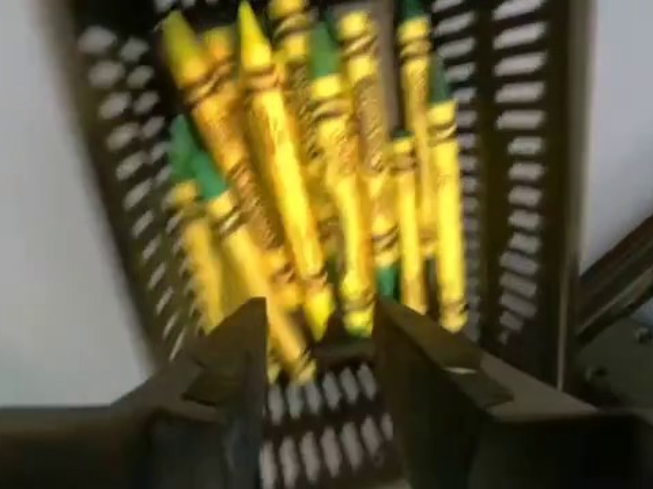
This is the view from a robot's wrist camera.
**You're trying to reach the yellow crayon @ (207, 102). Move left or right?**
Left, that's it.

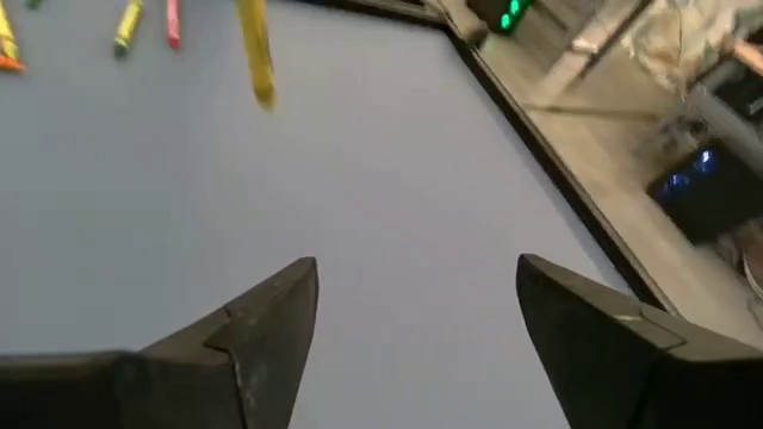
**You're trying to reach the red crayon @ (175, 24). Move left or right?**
Left, that's it.

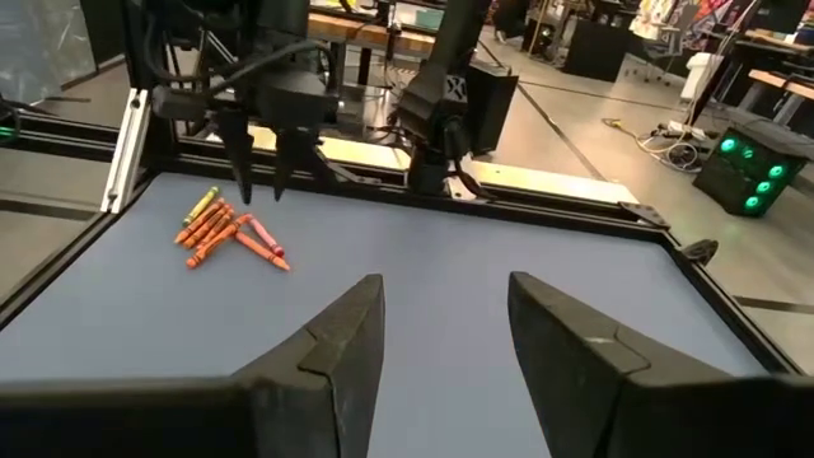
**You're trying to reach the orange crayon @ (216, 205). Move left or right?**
Left, that's it.

